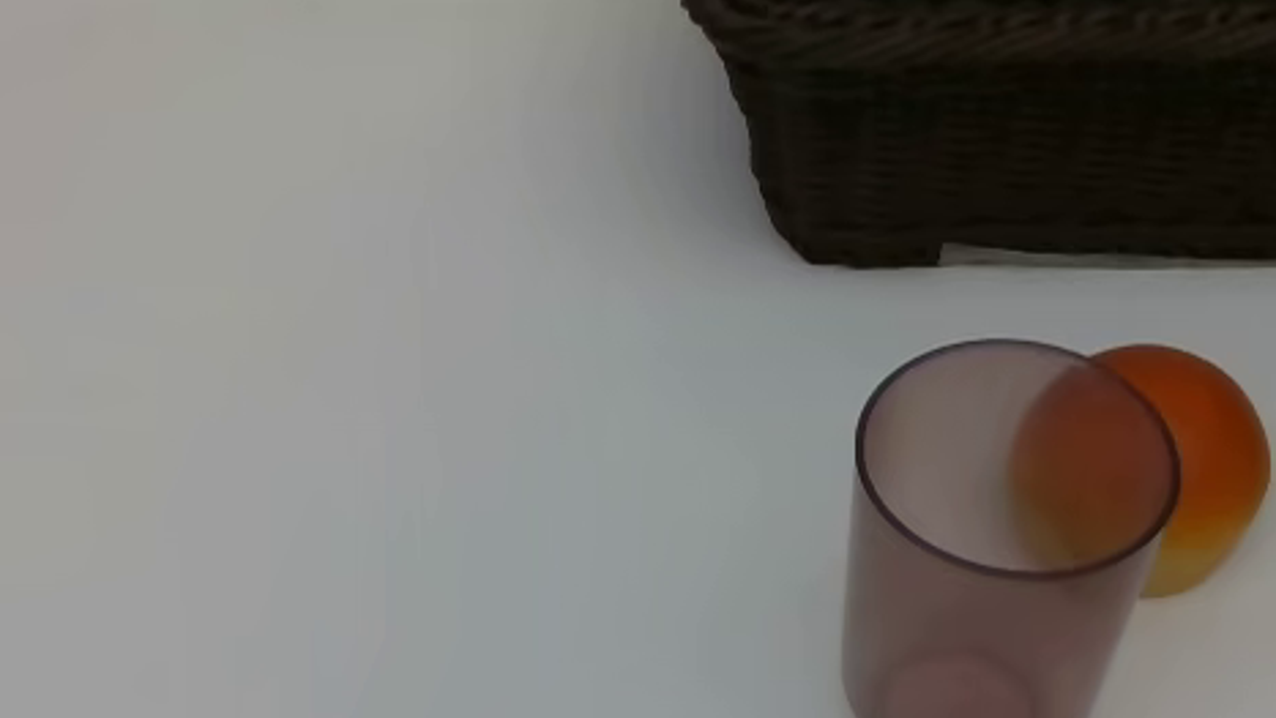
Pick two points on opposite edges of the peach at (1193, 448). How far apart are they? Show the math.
Real span ≈ 6.1 cm
Edges: (1173, 347), (1217, 567)
Apparent span = √((1217 - 1173)² + (567 - 347)²) = 224 px
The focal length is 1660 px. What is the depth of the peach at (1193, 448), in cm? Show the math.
Distance from the camera = focal length × real span / apparent span = 1660 × 6.1 / 224 = 45.2 cm
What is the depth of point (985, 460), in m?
0.406
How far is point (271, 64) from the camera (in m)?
0.600
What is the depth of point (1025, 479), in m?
0.407
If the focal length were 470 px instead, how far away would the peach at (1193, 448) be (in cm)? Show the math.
Distance from the camera = focal length × real span / apparent span = 470 × 6.1 / 224 = 12.8 cm
